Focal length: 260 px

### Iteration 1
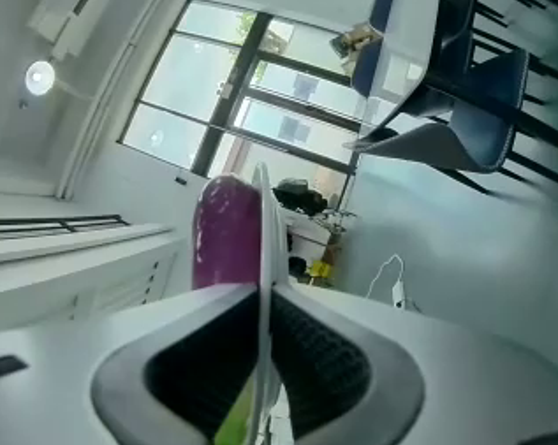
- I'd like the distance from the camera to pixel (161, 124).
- Pixel (161, 124) sits about 4.58 meters away.
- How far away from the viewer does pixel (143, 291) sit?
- Approximately 4.22 meters.

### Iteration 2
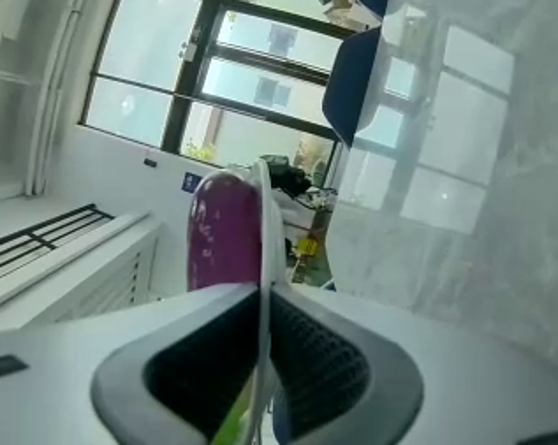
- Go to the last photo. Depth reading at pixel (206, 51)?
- About 3.50 meters from the camera.
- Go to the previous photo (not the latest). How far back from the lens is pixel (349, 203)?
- About 4.43 meters.
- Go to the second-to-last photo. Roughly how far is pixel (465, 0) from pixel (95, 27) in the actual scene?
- 6.16 meters
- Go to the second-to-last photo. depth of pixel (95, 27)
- 3.74 meters.
